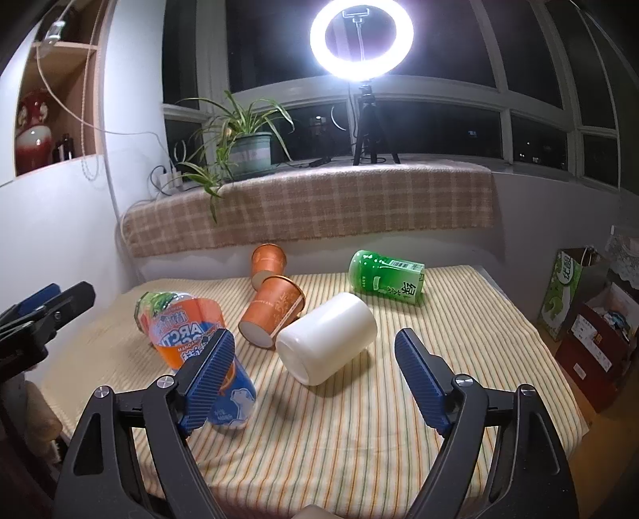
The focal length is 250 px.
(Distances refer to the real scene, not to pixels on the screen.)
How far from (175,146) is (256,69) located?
2.002 ft

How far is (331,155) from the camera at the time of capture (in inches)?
45.31

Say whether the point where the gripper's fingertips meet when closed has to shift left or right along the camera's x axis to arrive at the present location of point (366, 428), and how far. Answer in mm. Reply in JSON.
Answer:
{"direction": "right", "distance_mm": 47}

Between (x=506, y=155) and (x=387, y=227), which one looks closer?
(x=387, y=227)

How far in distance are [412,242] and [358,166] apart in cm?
19.2

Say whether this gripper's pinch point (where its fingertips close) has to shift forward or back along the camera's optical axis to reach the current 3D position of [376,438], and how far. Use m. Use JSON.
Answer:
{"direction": "forward", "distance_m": 0.051}

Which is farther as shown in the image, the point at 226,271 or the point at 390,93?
the point at 390,93

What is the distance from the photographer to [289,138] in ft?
3.728

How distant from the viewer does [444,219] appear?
450 millimetres

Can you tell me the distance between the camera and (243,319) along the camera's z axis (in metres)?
0.293

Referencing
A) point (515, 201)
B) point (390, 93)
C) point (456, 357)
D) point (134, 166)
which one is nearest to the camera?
point (456, 357)

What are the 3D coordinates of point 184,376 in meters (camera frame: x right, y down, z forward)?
(-0.048, 0.041, 0.075)

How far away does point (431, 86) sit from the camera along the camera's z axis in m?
0.890

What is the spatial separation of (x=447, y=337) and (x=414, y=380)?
9.50 inches

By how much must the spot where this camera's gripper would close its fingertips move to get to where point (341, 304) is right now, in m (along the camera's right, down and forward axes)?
(0.028, 0.005, 0.136)

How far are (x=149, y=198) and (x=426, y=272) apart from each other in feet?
2.693

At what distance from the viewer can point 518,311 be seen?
0.907ft

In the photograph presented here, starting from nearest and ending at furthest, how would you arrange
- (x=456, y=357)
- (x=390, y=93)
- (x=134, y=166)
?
(x=456, y=357)
(x=134, y=166)
(x=390, y=93)

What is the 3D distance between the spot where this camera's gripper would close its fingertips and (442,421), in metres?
0.082

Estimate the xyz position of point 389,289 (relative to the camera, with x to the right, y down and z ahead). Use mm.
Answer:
(114, 36, 362)

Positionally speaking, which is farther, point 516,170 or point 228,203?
point 516,170

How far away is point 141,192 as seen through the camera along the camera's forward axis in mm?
616

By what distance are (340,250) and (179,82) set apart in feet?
3.769

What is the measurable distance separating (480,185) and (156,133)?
0.985 meters

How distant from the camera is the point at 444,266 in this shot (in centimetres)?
45.0

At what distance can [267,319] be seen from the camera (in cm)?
29.3

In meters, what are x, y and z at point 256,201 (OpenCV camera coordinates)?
(-0.117, -0.130, 0.478)
